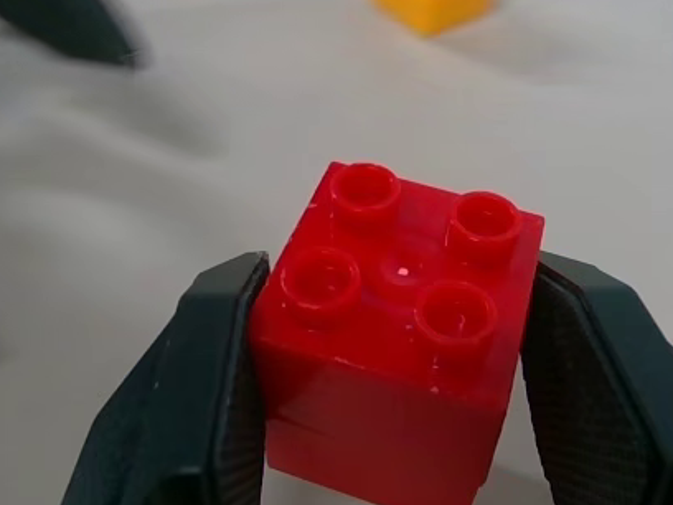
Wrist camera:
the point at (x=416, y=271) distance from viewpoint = 8.4cm
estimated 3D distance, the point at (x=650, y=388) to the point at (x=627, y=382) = 0.2cm
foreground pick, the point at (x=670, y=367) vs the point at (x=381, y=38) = The point at (x=670, y=367)
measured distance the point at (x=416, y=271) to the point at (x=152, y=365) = 3.4cm
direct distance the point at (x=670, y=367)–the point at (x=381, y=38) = 16.4cm
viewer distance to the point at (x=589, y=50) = 20.4cm
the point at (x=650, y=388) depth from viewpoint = 6.6cm
